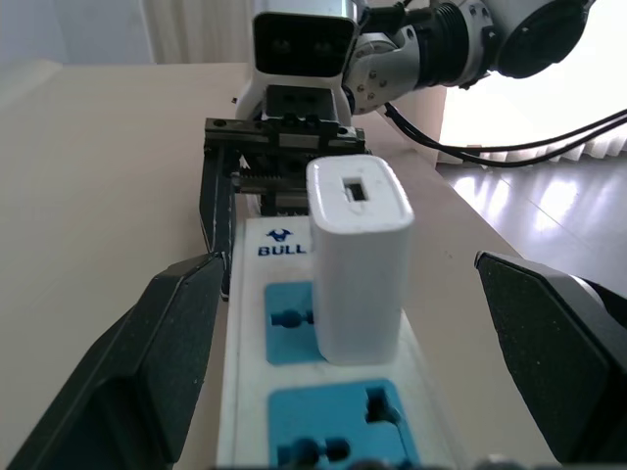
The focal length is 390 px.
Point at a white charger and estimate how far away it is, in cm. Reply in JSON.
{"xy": [357, 269], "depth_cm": 9.2}
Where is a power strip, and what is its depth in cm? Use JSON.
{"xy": [323, 417], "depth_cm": 9.2}
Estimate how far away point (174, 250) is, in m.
0.210
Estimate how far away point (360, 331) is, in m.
0.101
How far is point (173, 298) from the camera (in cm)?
7.1
